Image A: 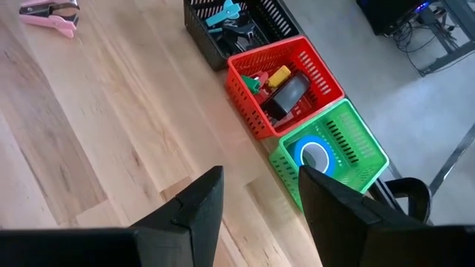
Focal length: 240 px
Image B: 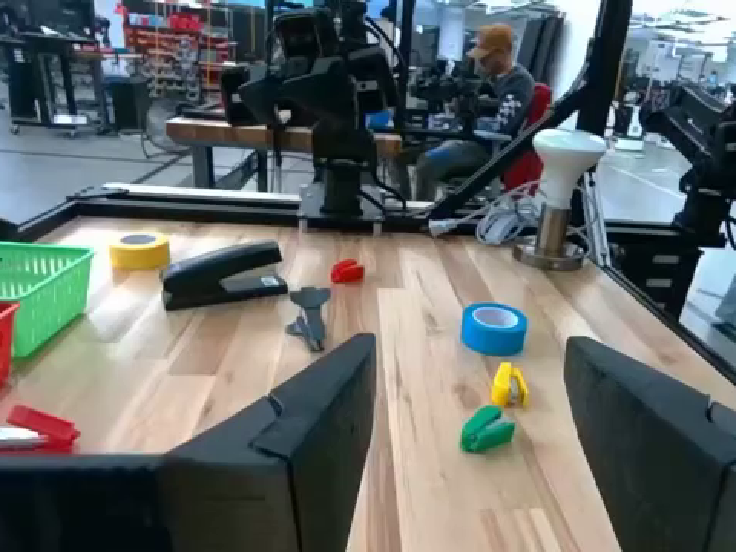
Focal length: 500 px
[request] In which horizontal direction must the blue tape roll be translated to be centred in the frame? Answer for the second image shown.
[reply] left
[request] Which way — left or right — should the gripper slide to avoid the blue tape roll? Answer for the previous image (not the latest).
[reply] left
